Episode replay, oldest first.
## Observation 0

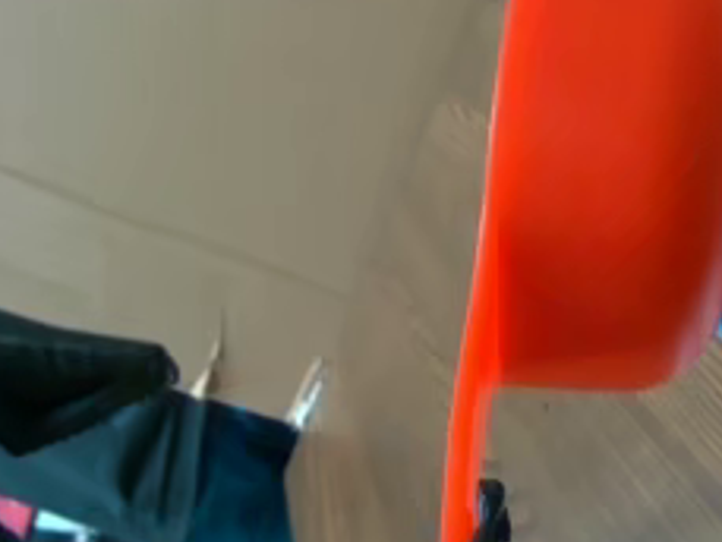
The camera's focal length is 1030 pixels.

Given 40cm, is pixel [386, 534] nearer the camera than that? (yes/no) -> No
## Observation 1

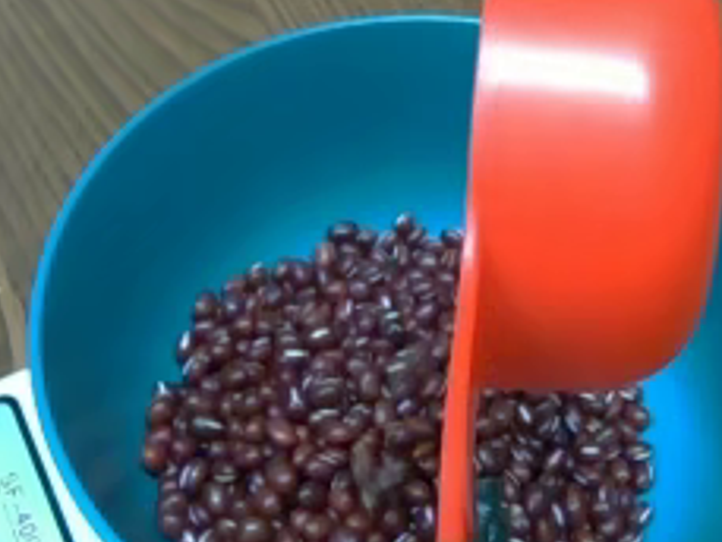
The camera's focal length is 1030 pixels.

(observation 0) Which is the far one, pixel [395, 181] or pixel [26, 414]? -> Pixel [395, 181]
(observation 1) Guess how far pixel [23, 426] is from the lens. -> Approximately 28.5cm
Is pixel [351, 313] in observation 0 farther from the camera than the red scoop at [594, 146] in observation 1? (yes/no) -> Yes
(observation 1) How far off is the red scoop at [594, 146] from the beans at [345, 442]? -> Approximately 14.4cm
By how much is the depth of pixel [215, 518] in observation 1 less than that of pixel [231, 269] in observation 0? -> 81.4cm
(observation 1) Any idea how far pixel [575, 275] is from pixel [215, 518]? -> Approximately 14.3cm
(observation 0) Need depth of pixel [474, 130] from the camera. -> Approximately 85.8cm
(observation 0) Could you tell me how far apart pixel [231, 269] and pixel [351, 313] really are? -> Approximately 12.6cm
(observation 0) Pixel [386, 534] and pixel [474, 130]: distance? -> Approximately 33.8cm
